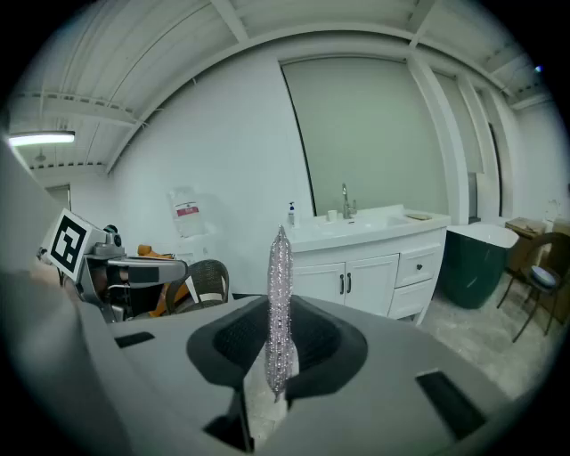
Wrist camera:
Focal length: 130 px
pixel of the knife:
Not found.
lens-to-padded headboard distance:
Not visible.
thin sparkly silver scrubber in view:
Y.
